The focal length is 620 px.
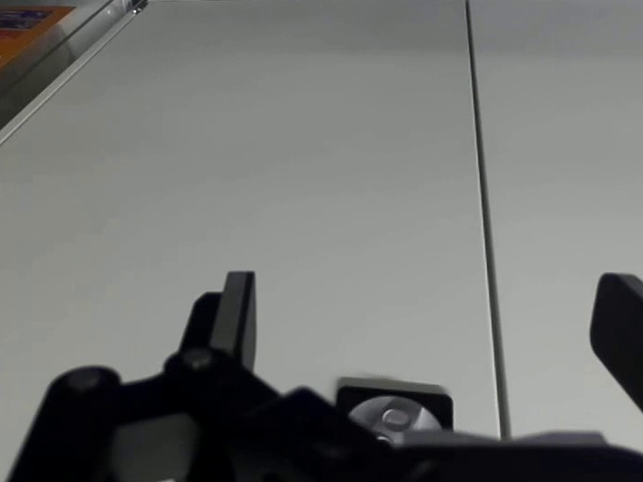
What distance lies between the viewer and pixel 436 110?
0.807 meters

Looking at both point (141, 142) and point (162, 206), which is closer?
point (162, 206)

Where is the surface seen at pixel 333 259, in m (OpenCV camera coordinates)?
(0.011, 0.018, 0.601)

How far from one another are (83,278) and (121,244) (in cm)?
5.5

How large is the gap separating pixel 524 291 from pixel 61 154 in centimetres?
58.3

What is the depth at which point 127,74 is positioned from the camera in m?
0.958

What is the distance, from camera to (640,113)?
2.508 feet

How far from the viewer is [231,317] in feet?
0.437

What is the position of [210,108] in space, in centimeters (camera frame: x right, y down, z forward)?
(-15.4, -18.5, 85.3)

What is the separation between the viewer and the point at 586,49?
0.915m

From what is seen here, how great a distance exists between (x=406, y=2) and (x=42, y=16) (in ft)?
2.209

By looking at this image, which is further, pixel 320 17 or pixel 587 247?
pixel 320 17

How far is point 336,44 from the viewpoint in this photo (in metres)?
0.990

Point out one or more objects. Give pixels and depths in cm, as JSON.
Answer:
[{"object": "round silver-and-black handle", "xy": [395, 411], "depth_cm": 45.3}]

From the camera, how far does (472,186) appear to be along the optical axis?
676 millimetres

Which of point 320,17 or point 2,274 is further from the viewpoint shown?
point 320,17

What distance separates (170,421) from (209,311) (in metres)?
0.034

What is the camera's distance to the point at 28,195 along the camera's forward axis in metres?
0.719
